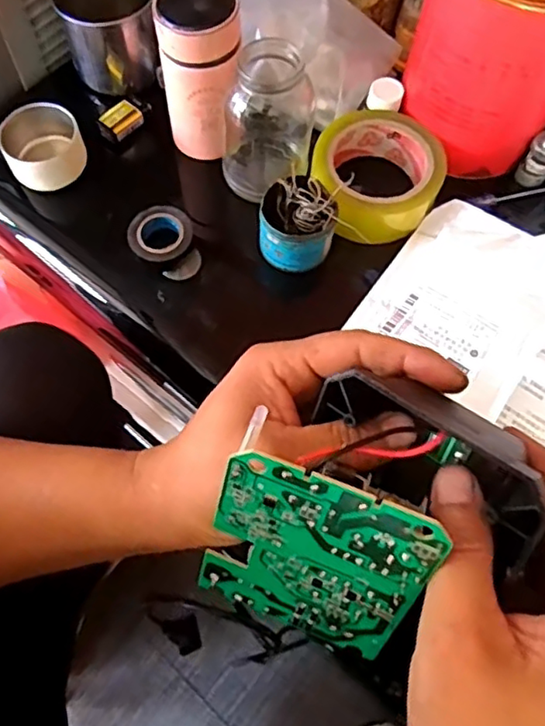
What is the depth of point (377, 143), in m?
0.48
